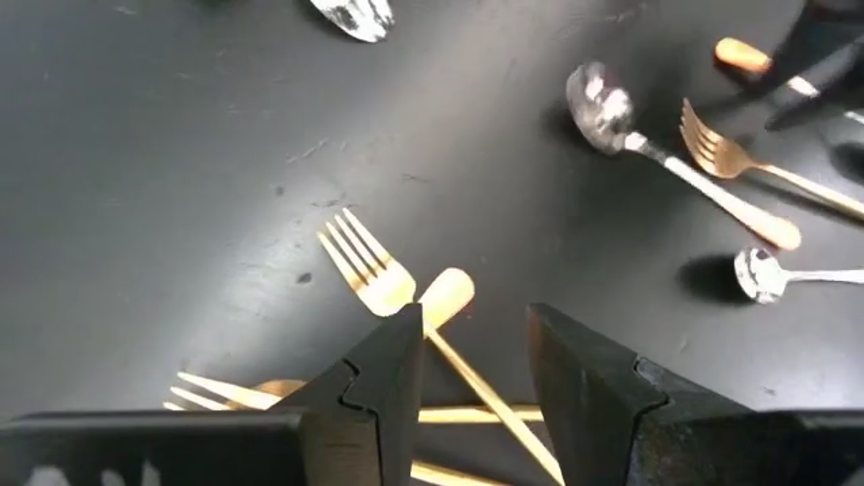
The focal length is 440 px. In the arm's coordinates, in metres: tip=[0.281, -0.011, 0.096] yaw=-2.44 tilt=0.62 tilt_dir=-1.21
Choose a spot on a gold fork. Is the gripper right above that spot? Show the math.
Gold fork: at (380, 278)
Going straight down, the gripper lands at: (408, 335)
Gap right in the image ≈ -0.014 m
Gap up in the image ≈ 0.026 m
Image right, in the arm's axes = (cos(yaw), sin(yaw)) = (cos(-2.44), sin(-2.44)) = (-0.764, -0.645)
Image up, in the arm's axes = (-sin(yaw), cos(yaw)) = (0.645, -0.764)
Move = gap right · image right + gap up · image up = -0.014 · (-0.764, -0.645) + 0.026 · (0.645, -0.764) = (0.027, -0.011) m
New position = tip + move = (0.281, -0.011) + (0.027, -0.011) = (0.308, -0.022) m
Distance to move = √(0.027² + (-0.011)²) = 0.029 m
Lined up (within 0.02 m)? 0.029 ≥ 0.02, so no
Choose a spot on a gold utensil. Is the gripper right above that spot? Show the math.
Gold utensil: at (721, 155)
Going straight down, the gripper lands at: (408, 335)
Gap right in the image ≈ 0.194 m
Gap up in the image ≈ 0.111 m
Image right, in the arm's axes = (cos(yaw), sin(yaw)) = (cos(-2.44), sin(-2.44)) = (-0.764, -0.645)
Image up, in the arm's axes = (-sin(yaw), cos(yaw)) = (0.645, -0.764)
Move = gap right · image right + gap up · image up = 0.194 · (-0.764, -0.645) + 0.111 · (0.645, -0.764) = (-0.077, -0.210) m
New position = tip + move = (0.281, -0.011) + (-0.077, -0.210) = (0.204, -0.221) m
Distance to move = √((-0.077)² + (-0.210)²) = 0.224 m
Lined up (within 0.02 m)? 0.224 ≥ 0.02, so no
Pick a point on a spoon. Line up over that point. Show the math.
Spoon: at (598, 99)
Going straight down, the gripper lands at: (408, 335)
Gap right in the image ≈ 0.108 m
Gap up in the image ≈ 0.134 m
Image right, in the arm's axes = (cos(yaw), sin(yaw)) = (cos(-2.44), sin(-2.44)) = (-0.764, -0.645)
Image up, in the arm's axes = (-sin(yaw), cos(yaw)) = (0.645, -0.764)
Move = gap right · image right + gap up · image up = 0.108 · (-0.764, -0.645) + 0.134 · (0.645, -0.764) = (0.004, -0.172) m
New position = tip + move = (0.281, -0.011) + (0.004, -0.172) = (0.285, -0.183) m
Distance to move = √(0.004² + (-0.172)²) = 0.172 m
Lined up before moving (within 0.02 m)? 0.172 ≥ 0.02, so no
